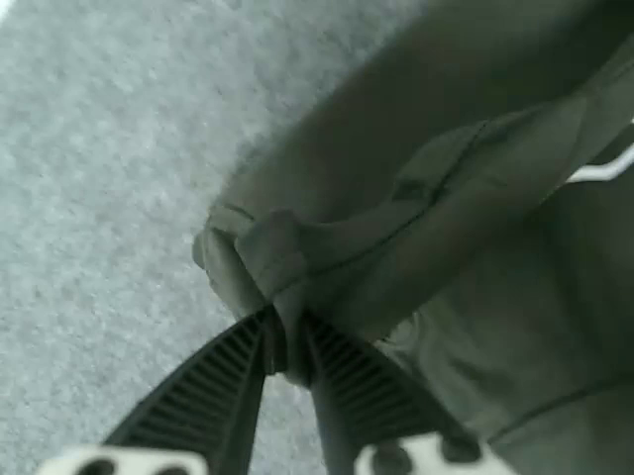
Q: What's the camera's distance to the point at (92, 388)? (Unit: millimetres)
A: The depth is 223mm.
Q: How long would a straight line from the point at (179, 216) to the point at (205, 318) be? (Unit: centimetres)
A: 4.7cm or so.
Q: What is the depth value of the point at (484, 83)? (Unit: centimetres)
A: It's 15.7cm away.
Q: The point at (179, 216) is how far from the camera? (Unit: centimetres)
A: 19.4cm, roughly.
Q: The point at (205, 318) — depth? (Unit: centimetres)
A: Approximately 20.3cm.
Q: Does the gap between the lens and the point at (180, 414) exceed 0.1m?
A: nope
